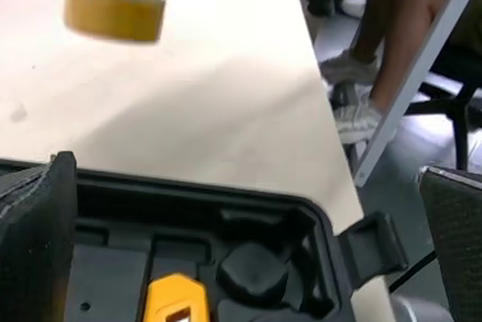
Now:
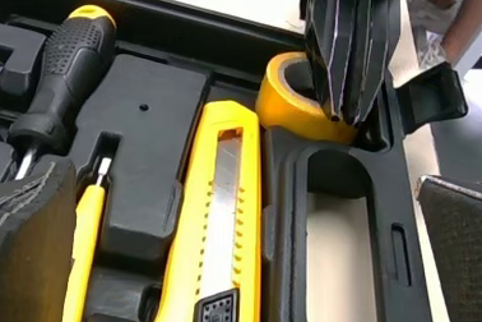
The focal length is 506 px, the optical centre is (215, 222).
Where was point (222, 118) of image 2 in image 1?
[168, 299]
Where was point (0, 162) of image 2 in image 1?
out of view
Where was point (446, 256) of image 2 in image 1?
on the gripper
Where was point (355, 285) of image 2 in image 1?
out of view
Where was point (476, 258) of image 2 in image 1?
on the gripper
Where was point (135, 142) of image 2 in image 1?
out of view
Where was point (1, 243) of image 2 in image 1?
on the gripper
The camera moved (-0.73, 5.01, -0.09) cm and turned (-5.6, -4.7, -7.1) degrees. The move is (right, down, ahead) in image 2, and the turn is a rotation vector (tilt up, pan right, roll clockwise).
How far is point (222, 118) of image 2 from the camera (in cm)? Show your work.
In image 1: (168, 299)
Lens distortion: small
Corrected for the turn = (168, 299) rotated by (5.6, 4.7, 7.1) degrees = (204, 245)
Shift in y = 245 - 118 = 127 px
Pixels from centre = 245 - 222 = 23 px
Depth = (focal length × move down - pixels from centre × move ahead) / shift = (506 × 5.01 - 23 × (-0.09)) / 127 = (2535.06 - (-2.07)) / 127 = 2537.13 / 127 = 20.0 cm
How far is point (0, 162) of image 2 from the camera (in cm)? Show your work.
In image 1: out of view, so can't triangulate
Depth ≈ 15.8 cm
